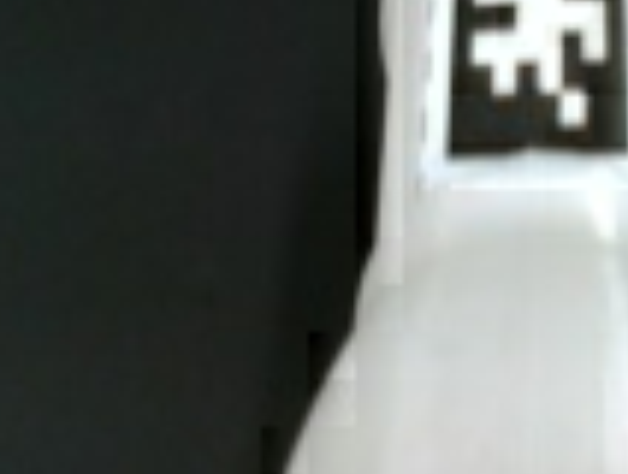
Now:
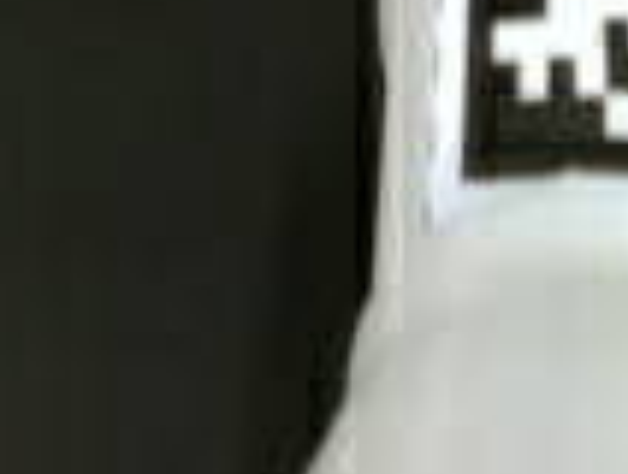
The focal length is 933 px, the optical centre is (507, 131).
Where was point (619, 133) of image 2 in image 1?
[570, 122]
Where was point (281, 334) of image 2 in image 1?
[294, 292]
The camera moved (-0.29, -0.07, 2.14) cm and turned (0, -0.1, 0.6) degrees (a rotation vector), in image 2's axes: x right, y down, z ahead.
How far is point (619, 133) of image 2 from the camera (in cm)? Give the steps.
In image 1: (570, 122)
Lens distortion: small
With the camera's turn undone = (570, 122) rotated by (0, 0.1, -0.6) degrees = (572, 121)
Shift in x = 572 - 619 = -47 px
Pixels from centre = 572 - 507 = 65 px
Depth = (focal length * move right - pixels from centre * move ahead) / shift = (933 * (-0.29) - 65 * 2.14) / (-47) = (-270.57 - 139.1) / (-47) = -409.67 / (-47) = 8.7 cm
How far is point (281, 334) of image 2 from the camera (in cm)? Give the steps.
In image 1: (294, 292)
Lens distortion: small, but non-square pixels can throw off triangulation
Depth by eye ~ 12.2 cm
